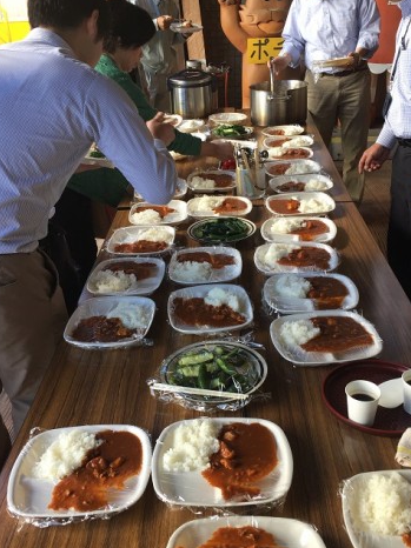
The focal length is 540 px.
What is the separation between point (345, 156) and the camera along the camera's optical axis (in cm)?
490

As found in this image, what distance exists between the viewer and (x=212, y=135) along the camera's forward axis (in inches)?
148

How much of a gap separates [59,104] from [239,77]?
19.6 feet

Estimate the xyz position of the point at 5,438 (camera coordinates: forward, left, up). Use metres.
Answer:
(2.16, 0.81, -0.67)

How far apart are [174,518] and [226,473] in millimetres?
151

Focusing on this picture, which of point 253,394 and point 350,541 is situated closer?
point 350,541

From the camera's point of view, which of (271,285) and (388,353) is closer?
(388,353)

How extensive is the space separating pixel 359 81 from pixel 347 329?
3432 millimetres

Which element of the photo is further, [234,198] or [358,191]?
[358,191]

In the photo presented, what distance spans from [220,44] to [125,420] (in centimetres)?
643

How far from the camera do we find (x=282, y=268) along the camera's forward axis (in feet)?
6.84

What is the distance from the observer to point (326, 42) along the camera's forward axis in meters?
4.43

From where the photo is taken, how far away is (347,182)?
4874mm

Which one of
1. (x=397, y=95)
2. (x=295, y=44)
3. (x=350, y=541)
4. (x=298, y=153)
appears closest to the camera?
(x=350, y=541)

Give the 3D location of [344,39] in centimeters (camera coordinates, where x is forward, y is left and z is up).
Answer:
(437, -112, 189)

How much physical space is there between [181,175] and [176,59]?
2.76 metres

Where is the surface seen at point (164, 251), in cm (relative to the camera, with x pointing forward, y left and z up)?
(227, 17, 10)

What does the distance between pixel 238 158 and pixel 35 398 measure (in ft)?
6.06

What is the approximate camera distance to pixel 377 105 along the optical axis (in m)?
6.86

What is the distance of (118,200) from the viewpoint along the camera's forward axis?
2.97 meters

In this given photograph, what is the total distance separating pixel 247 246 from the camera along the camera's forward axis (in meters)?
2.38

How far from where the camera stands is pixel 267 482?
1.18m

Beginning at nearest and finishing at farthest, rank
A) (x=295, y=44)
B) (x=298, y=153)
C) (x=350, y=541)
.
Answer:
(x=350, y=541), (x=298, y=153), (x=295, y=44)
